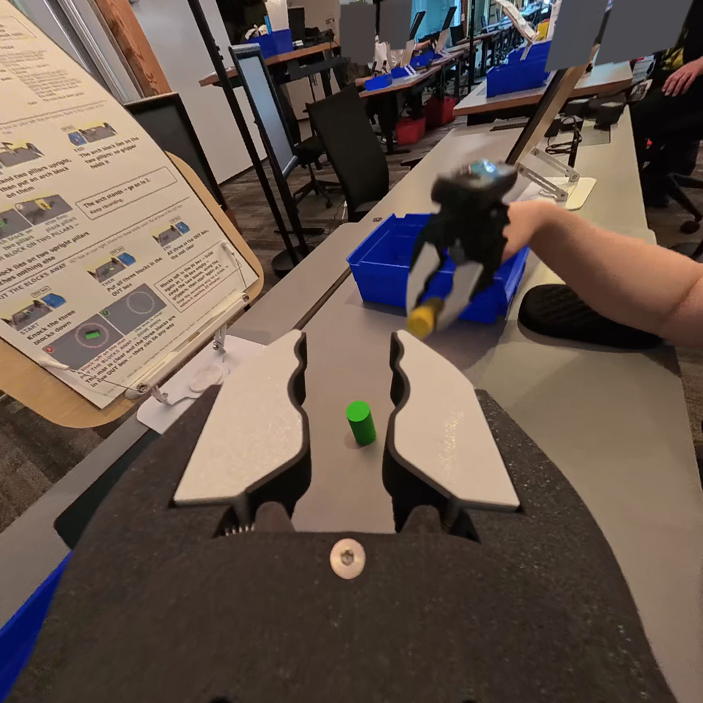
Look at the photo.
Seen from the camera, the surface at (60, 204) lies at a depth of 1 foot.
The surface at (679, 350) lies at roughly 4 feet from the camera.
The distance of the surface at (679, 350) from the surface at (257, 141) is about 19 feet.
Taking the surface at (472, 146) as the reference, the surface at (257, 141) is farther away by 12 feet.
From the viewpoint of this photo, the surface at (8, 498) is 4 feet away.
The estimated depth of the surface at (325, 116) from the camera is 4 feet.
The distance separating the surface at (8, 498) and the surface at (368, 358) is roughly 6 feet.
